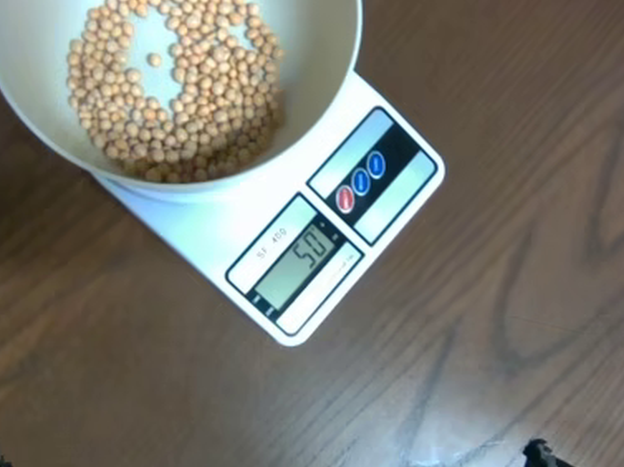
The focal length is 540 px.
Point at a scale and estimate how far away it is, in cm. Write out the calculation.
Pixel: (287, 242)
Opposite edges: (195, 266), (362, 80)
Apparent span = √((362 - 195)² + (266 - 80)²) = 250 px
Physical span ≈ 15.0 cm
Distance = focal length × physical span / apparent span = 540 × 15.0 / 250 = 32.4 cm
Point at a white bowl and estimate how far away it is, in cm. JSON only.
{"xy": [28, 24], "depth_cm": 25.1}
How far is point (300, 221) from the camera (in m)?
0.316
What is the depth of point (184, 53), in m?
0.291
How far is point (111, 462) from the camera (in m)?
0.315
